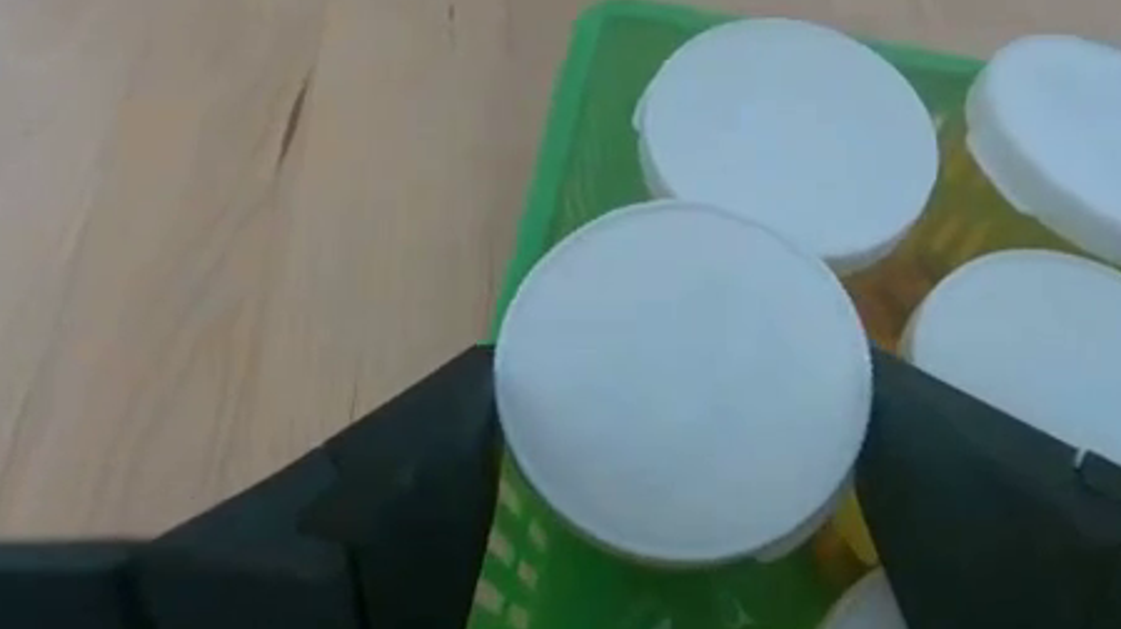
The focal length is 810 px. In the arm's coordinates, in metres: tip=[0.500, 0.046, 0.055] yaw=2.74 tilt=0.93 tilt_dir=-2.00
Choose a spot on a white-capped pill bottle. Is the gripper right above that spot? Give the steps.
White-capped pill bottle: pixel (682, 380)
Where the gripper would land: (672, 405)
Gap right in the image ≈ -0.002 m
Gap up in the image ≈ -0.004 m
Image right, in the arm's axes = (cos(yaw), sin(yaw)) = (cos(2.74), sin(2.74)) = (-0.920, 0.391)
Image up, in the arm's axes = (-sin(yaw), cos(yaw)) = (-0.391, -0.920)
Move = gap right × image right + gap up × image up = -0.002 × (-0.920, 0.391) + (-0.004) × (-0.391, -0.920) = (0.003, 0.003) m
New position = tip + move = (0.500, 0.046) + (0.003, 0.003) = (0.503, 0.049) m
Length of the move = √(0.003² + 0.003²) = 0.004 m
Lined up (within 0.02 m)? 0.004 < 0.02, so yes
